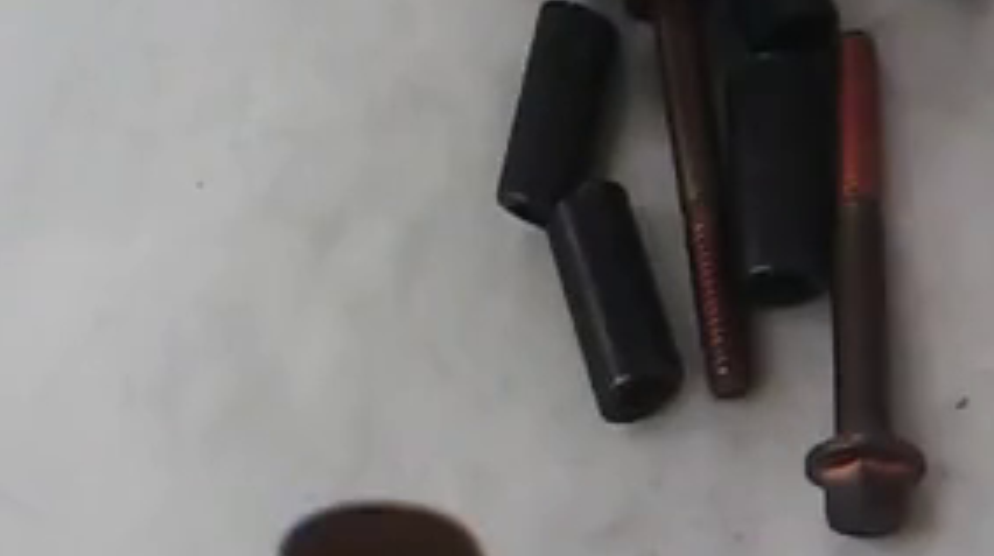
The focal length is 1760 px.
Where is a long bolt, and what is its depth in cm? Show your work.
Position in the image: (866, 473)
Opposite edges: (868, 36), (868, 536)
Span in pixels = 536 - 36 = 500 px
Real span: about 8.3 cm
Depth = focal length * real span / span in pixels = 1760 * 8.3 / 500 = 29.2 cm
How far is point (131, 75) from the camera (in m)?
0.394
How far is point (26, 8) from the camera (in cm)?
42.1
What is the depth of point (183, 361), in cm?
36.4
